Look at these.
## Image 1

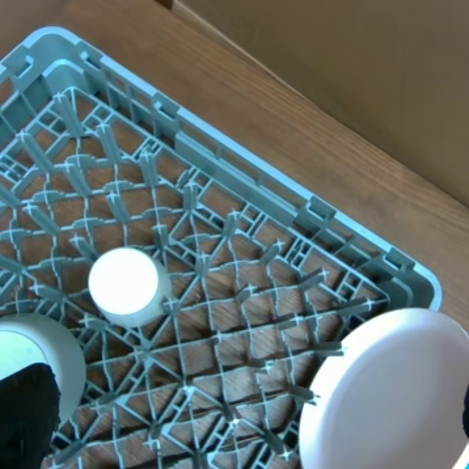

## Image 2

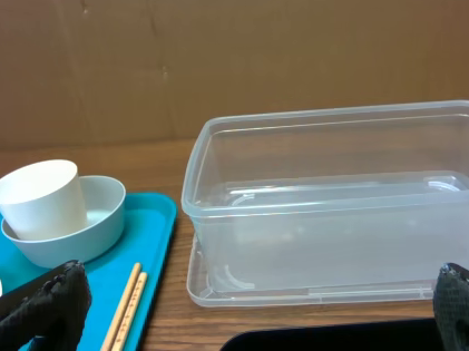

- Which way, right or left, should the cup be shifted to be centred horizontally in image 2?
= right
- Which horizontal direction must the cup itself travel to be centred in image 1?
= right
